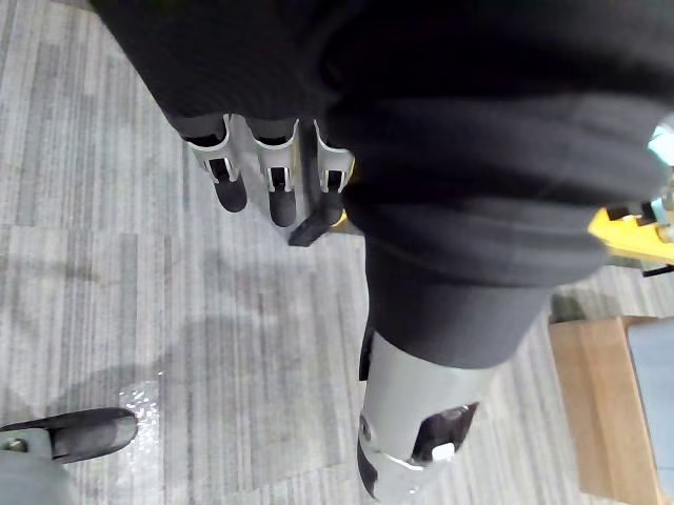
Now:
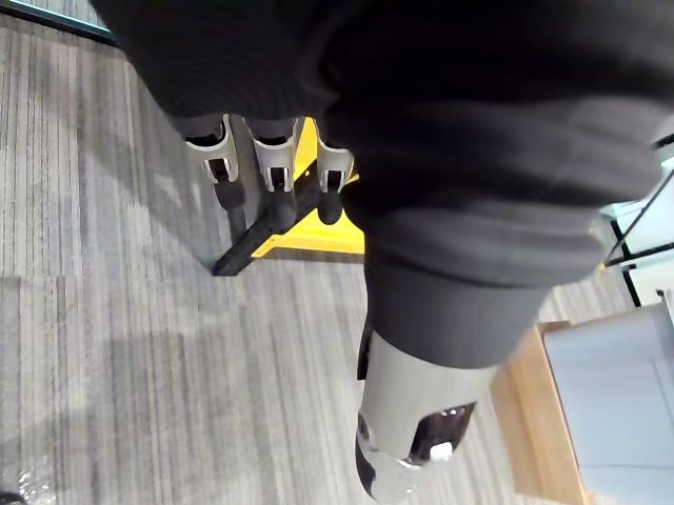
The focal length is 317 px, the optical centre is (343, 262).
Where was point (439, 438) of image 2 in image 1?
on the gripper
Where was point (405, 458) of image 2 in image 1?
on the gripper
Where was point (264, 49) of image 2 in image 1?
on the gripper
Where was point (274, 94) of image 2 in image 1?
on the gripper
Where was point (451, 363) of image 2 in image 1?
on the gripper
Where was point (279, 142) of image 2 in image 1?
on the gripper
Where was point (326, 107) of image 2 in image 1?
on the gripper
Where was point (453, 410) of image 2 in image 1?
on the gripper
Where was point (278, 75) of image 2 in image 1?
on the gripper
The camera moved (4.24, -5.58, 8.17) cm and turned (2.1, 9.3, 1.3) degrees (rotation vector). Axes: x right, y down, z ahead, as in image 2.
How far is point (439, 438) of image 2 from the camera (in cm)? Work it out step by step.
Same point in image 1: it moves with the camera, so can't triangulate
Estimated depth ≈ 8.1 cm
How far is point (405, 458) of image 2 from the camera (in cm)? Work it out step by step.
Same point in image 1: it moves with the camera, so can't triangulate
Estimated depth ≈ 8.6 cm
